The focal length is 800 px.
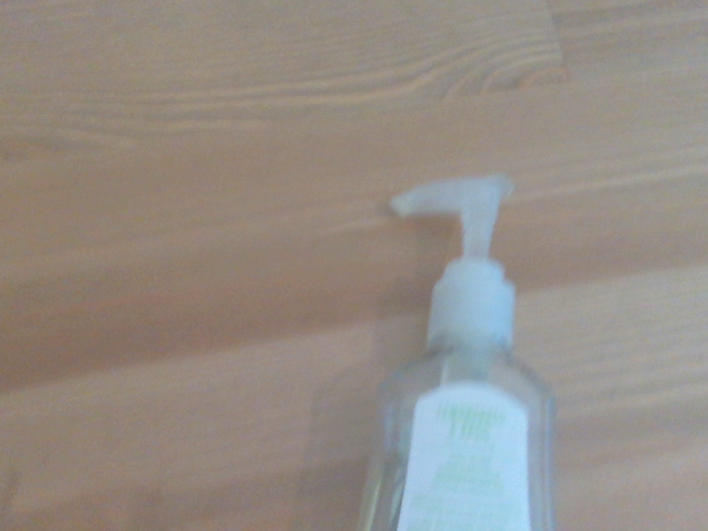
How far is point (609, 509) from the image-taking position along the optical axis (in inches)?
10.14

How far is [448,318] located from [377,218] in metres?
0.058

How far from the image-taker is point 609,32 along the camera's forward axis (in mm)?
329

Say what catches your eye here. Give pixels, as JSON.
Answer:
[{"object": "sanitizer", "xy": [465, 477]}]

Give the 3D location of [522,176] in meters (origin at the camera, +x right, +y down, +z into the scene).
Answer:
(0.064, -0.034, 0.303)

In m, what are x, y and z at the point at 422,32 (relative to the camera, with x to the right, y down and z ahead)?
(0.028, -0.095, 0.327)

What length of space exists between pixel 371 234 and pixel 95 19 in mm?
146

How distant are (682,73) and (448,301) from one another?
0.149 meters

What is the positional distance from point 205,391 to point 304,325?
0.132ft

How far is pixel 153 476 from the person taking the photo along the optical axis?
258 mm

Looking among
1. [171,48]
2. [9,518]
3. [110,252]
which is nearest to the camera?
[9,518]

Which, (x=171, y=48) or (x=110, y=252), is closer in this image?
(x=110, y=252)

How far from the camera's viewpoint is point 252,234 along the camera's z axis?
0.291 metres

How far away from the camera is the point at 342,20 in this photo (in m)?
0.329

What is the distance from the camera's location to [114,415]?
265 mm

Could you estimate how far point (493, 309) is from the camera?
0.827ft

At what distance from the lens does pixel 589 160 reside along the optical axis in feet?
1.003

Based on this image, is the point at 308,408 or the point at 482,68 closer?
the point at 308,408
